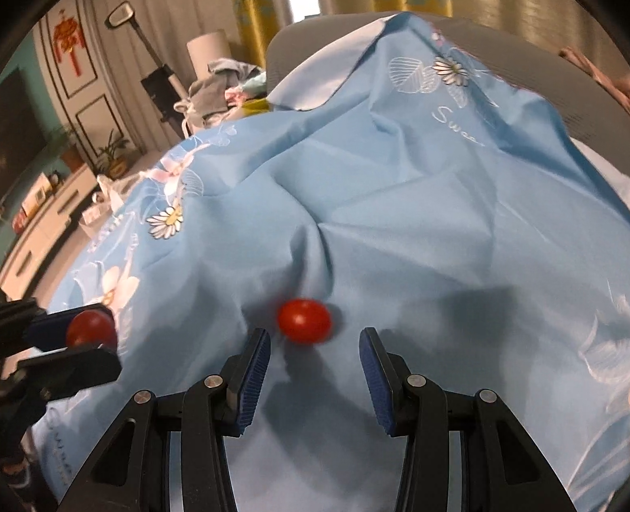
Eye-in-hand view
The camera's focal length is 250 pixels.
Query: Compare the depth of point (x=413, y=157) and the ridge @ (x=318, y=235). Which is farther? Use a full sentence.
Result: Comparing point (x=413, y=157) with the ridge @ (x=318, y=235), the object at greater depth is point (x=413, y=157).
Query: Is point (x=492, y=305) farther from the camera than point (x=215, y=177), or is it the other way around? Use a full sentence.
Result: Of point (x=492, y=305) and point (x=215, y=177), the one farther from the camera is point (x=215, y=177).
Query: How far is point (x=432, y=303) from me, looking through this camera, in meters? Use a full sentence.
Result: Looking through the camera, point (x=432, y=303) is about 0.125 m away.
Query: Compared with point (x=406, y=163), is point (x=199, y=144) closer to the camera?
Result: Nope.
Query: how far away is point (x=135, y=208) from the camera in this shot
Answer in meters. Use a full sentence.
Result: The camera is separated from point (x=135, y=208) by 0.238 m.
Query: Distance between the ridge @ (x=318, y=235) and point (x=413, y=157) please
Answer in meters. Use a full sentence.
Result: The straight-line distance between the ridge @ (x=318, y=235) and point (x=413, y=157) is 0.146 m.
